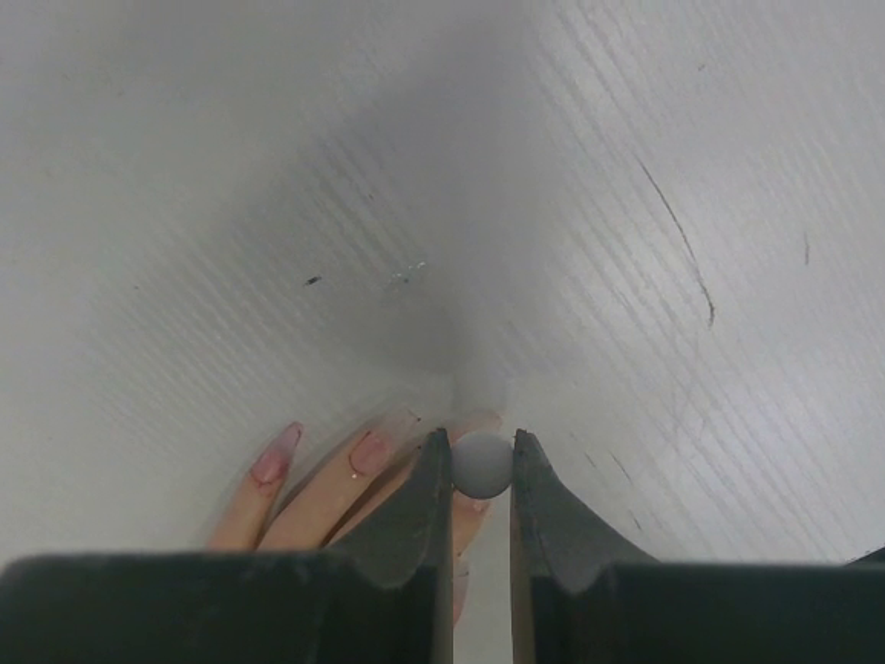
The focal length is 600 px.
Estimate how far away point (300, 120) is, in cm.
14.0
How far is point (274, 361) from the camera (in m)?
0.168
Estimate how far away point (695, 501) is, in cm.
18.9
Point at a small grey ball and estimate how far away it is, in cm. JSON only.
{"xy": [481, 455], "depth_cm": 13.6}
